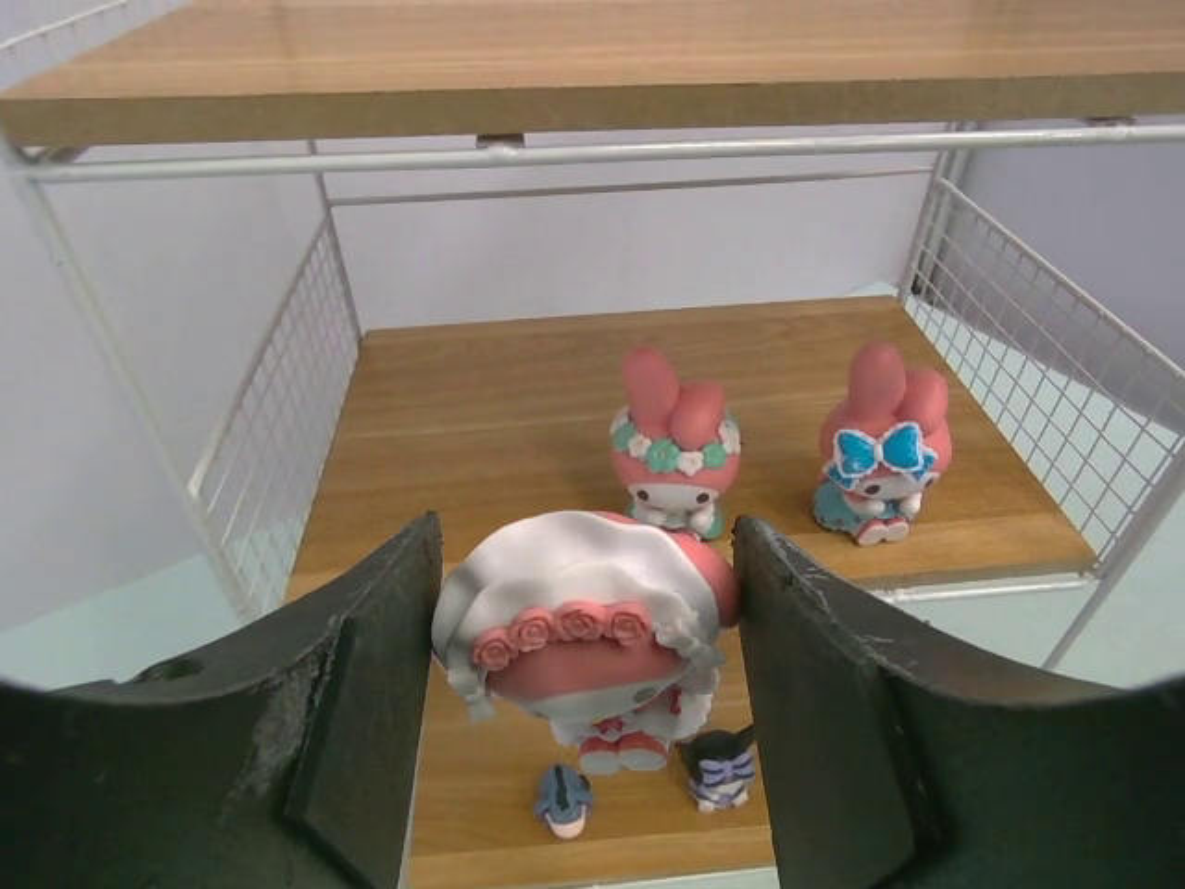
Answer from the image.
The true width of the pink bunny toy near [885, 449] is 1.6 inches.
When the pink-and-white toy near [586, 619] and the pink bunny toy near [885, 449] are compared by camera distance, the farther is the pink bunny toy.
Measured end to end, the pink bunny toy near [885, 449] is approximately 2.5 inches.
